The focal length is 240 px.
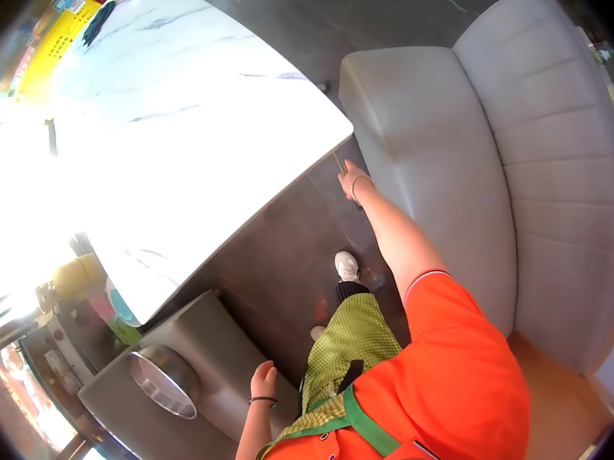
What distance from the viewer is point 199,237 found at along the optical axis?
37.3 cm

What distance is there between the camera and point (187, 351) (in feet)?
2.409

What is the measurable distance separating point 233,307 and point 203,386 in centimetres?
47.7

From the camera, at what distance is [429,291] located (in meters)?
0.244

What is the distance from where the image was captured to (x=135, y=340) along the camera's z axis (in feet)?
2.940

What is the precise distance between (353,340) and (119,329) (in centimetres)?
118.3

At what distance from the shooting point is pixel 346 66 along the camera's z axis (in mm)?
581

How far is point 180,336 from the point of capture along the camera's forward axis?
740mm

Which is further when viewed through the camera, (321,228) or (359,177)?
(321,228)

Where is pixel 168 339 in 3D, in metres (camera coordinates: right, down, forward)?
(-0.543, 0.423, 0.726)

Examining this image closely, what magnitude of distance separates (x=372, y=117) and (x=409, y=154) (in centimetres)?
14.7

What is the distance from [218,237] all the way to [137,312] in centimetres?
29.6

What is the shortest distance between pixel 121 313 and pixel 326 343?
0.993m

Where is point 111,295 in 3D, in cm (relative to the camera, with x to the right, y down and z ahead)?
(-95.0, 30.6, 81.2)

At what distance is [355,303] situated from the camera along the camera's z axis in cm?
68.2

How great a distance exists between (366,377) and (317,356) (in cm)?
40.9

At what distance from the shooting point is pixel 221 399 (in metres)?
0.743

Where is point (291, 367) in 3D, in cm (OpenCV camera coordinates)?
(-10.1, 89.4, 134.8)

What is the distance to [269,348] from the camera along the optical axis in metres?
1.276
